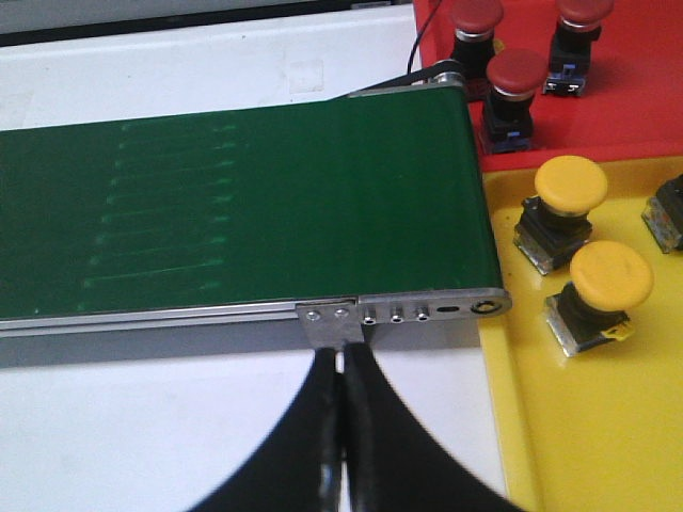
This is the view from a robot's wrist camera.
Input: Give me the direct distance from the surface at <432, 62> to the surface at <673, 169>.
Output: A straight line from the surface at <432, 62> to the surface at <673, 169> would be 0.19 meters long.
Input: For this image, determine the depth of the surface at <142, 344>.
Output: The z-distance from the camera to the surface at <142, 344> is 0.36 meters.
Input: How far from the camera would you say the surface at <85, 186> is?
Output: The surface at <85, 186> sits 0.34 meters from the camera.
Input: Which one is closer up, the surface at <432, 62> or the surface at <434, 139>?
Output: Checking the surface at <432, 62> against the surface at <434, 139>, the one with less depth is the surface at <434, 139>.
